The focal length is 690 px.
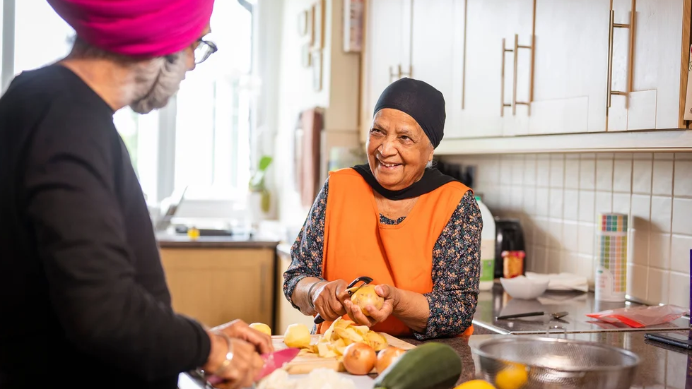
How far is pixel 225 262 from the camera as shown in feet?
12.1

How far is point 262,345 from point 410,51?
6.49ft

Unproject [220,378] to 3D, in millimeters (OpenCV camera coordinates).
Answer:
(-165, 243, 910)

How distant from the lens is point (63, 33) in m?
4.06

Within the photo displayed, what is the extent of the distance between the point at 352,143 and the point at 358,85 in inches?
11.9

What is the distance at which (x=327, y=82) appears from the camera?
3532 millimetres

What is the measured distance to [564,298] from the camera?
222 cm

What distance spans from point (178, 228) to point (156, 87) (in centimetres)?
317

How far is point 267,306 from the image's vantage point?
3750 millimetres

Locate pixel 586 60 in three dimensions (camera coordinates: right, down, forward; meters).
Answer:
(0.62, -0.35, 1.78)

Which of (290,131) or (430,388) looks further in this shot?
(290,131)

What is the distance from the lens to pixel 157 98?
938 mm

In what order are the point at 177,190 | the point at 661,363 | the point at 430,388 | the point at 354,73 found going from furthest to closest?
the point at 177,190, the point at 354,73, the point at 661,363, the point at 430,388

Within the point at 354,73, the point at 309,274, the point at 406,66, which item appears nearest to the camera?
the point at 309,274

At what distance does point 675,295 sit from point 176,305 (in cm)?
251

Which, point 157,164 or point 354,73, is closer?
point 354,73

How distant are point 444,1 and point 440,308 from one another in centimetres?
141

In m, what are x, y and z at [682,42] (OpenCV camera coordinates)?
(0.72, -0.33, 1.48)

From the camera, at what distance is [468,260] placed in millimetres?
1588

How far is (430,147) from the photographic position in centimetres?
169

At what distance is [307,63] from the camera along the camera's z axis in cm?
388

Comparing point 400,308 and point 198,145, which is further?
point 198,145

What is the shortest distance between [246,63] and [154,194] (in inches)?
41.5
